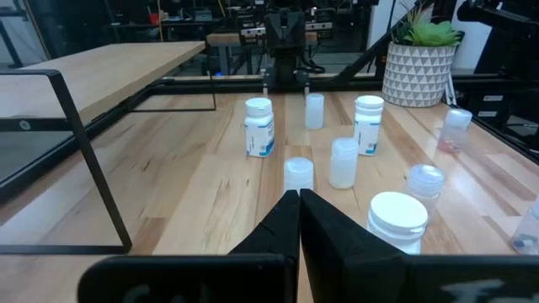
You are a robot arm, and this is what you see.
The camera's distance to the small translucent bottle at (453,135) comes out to 413 mm.
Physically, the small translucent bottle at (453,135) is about 68 mm in length.
